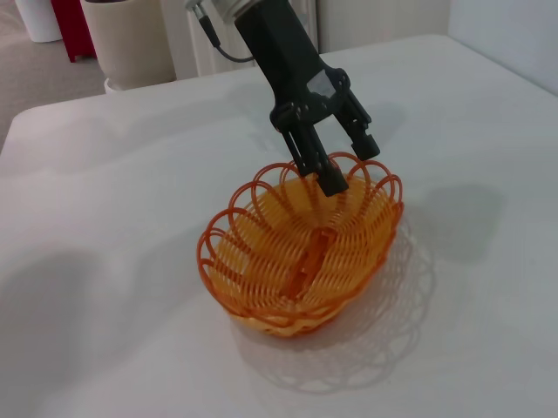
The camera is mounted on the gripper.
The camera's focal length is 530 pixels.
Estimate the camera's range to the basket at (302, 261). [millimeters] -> about 377 mm
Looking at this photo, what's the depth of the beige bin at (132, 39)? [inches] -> about 63.8 in
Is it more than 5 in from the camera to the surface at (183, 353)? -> yep
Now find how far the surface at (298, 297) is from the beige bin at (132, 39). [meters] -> about 1.475 m
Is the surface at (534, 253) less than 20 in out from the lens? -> yep
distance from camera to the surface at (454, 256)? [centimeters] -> about 37.2 cm
